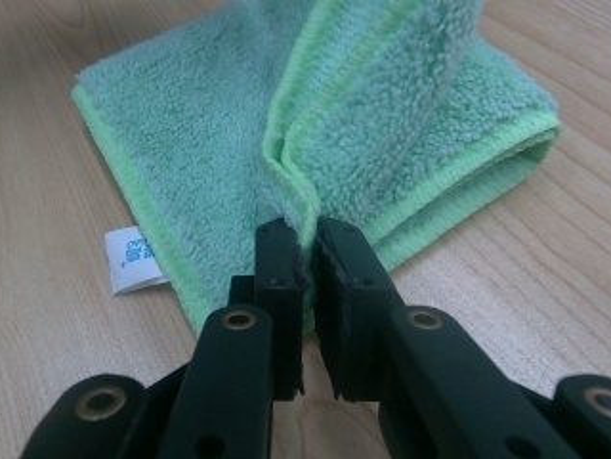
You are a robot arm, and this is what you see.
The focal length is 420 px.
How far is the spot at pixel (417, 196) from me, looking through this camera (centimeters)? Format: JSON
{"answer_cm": 9.7}
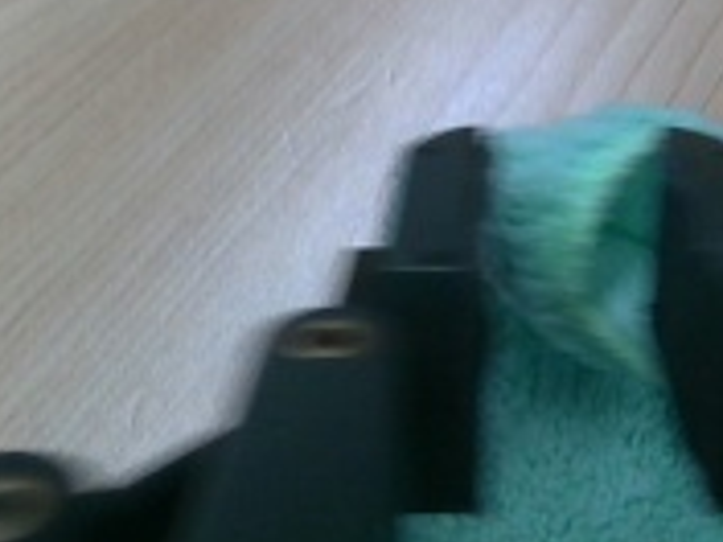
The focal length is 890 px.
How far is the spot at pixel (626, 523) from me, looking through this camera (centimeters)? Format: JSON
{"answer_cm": 14.2}
